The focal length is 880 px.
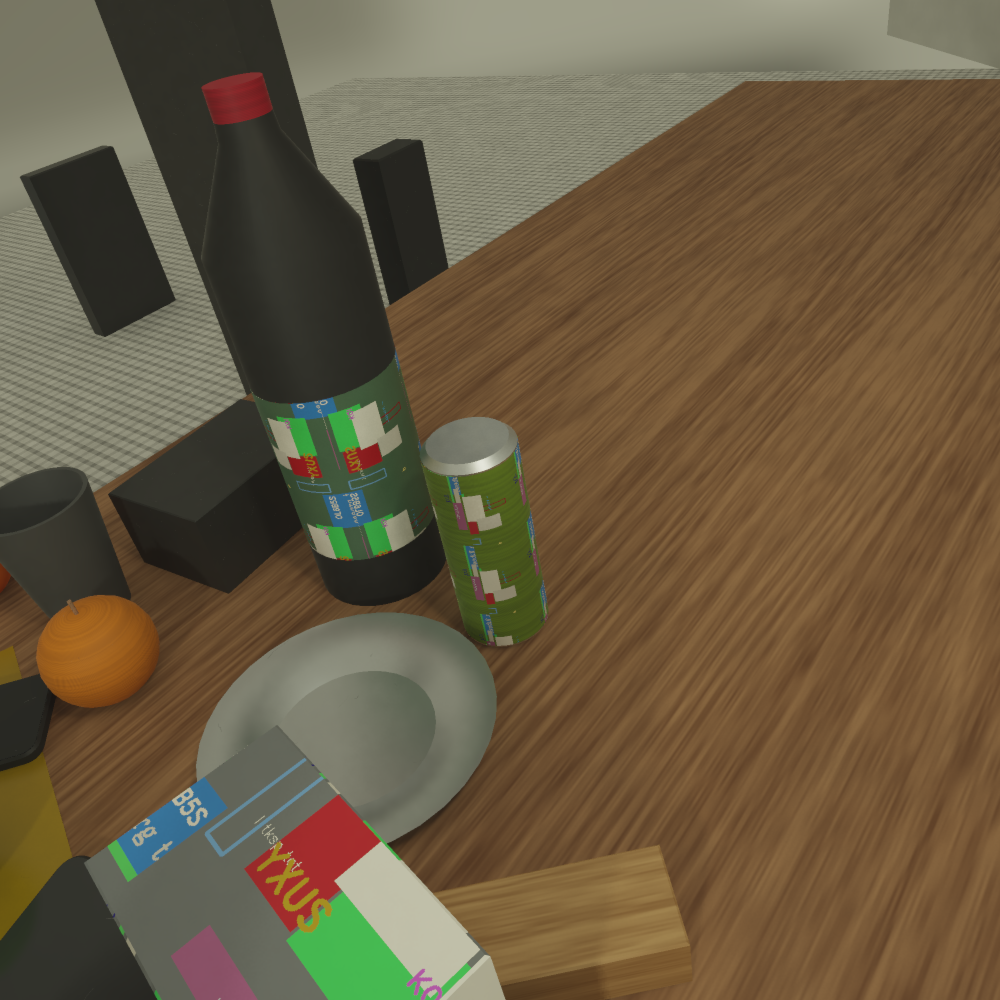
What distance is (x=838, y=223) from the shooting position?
0.945 m

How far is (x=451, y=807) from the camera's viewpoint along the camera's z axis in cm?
44.4

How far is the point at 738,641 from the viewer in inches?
19.70

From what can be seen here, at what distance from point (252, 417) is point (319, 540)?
0.167 m

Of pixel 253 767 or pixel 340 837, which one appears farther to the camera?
pixel 253 767

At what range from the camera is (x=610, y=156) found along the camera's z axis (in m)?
3.651

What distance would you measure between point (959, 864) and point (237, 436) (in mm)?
520

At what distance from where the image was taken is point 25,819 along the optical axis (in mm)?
482

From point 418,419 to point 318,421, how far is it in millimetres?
270

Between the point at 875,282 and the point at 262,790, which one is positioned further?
the point at 875,282

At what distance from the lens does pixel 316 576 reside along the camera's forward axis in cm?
61.0

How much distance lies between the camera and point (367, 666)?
1.723 feet

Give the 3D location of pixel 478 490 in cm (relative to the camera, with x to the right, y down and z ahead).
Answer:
(-1.1, -0.5, 45.3)

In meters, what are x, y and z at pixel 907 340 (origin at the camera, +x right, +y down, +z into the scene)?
(0.338, -0.132, 0.731)

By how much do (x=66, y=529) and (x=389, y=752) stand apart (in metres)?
0.256

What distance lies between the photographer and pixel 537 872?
1.231 feet

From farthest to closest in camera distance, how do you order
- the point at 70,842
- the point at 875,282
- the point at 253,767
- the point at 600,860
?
the point at 875,282
the point at 70,842
the point at 600,860
the point at 253,767
